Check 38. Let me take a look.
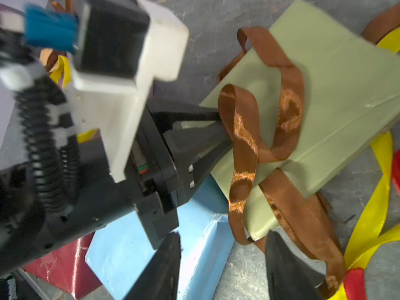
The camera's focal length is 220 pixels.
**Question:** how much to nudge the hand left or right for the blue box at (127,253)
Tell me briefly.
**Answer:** About 96 mm left, I think.

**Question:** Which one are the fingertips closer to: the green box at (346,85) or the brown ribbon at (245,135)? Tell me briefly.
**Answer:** I'd say the brown ribbon.

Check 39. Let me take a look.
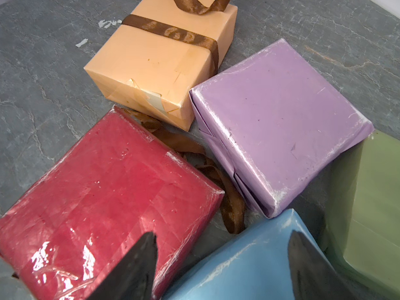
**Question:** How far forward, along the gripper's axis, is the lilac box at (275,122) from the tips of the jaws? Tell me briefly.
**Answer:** Something like 127 mm.

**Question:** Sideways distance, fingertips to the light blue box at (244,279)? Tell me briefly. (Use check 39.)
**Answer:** My estimate is 17 mm right.

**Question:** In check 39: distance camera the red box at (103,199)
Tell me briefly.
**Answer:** I'd estimate 181 mm.

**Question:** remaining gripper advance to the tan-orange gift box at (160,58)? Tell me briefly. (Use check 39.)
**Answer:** 202 mm forward.

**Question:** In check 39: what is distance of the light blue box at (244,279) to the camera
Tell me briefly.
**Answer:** Depth: 160 mm.

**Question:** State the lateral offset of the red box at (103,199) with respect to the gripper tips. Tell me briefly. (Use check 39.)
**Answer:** Looks like 98 mm left.

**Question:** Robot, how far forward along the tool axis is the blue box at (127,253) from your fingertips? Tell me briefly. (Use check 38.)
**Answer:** I'd say 79 mm.

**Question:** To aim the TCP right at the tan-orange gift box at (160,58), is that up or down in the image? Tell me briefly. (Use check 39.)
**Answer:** Up in the wrist-cam view.

